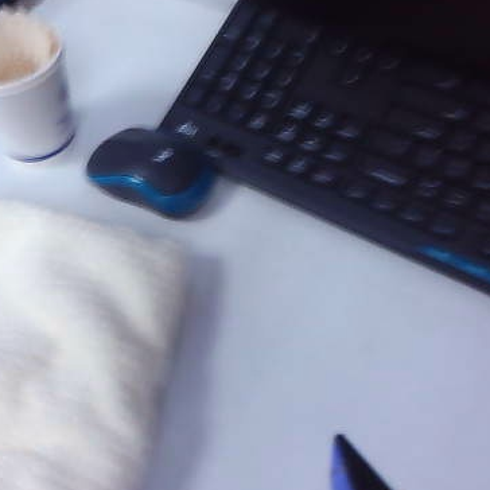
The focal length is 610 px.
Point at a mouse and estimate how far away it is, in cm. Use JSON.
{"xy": [151, 170], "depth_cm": 40.9}
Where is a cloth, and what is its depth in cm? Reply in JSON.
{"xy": [15, 358], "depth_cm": 32.8}
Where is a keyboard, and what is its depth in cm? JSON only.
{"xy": [413, 175], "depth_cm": 39.7}
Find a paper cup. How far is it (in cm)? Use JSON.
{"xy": [15, 88], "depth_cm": 39.3}
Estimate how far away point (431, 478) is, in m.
0.316
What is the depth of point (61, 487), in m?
0.294
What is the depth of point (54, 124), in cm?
44.1
